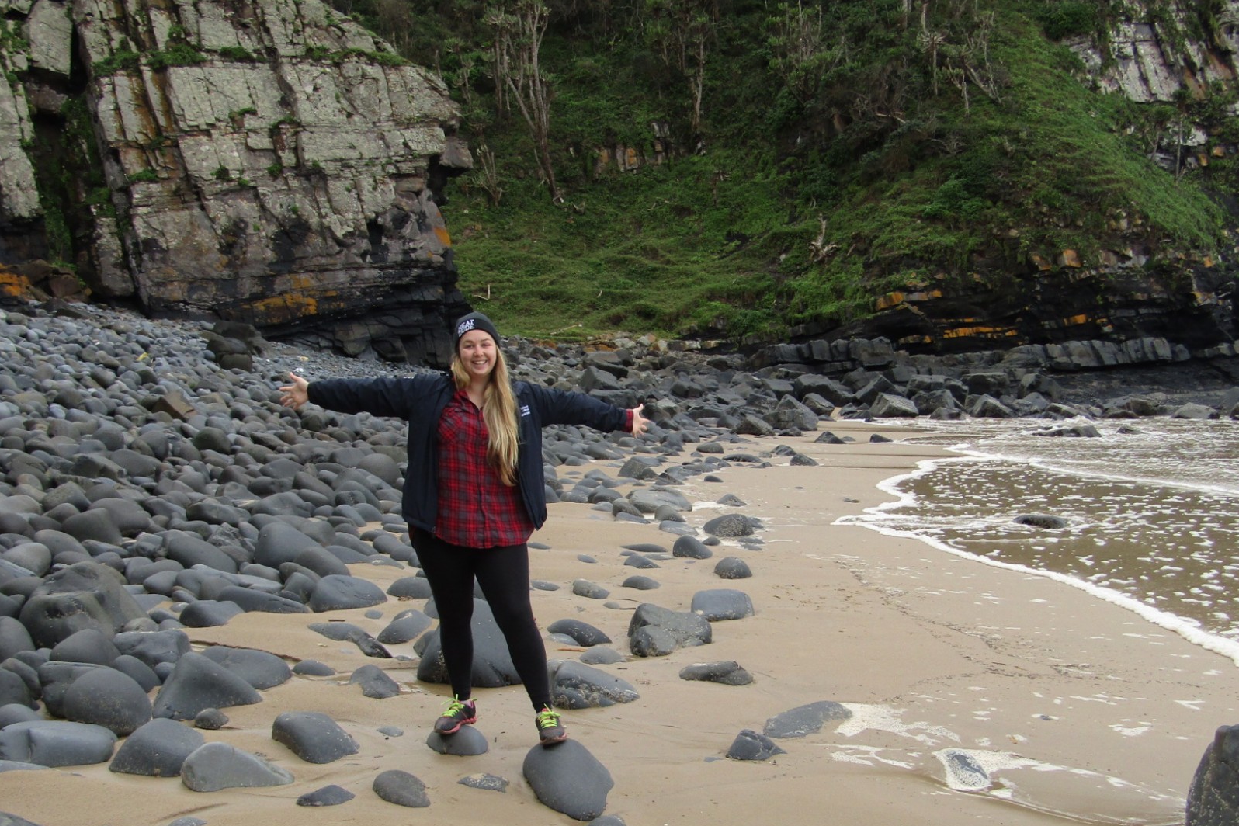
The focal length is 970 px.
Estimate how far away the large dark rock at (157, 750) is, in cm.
287.9
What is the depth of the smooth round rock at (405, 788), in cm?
286.5
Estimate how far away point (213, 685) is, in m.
3.377
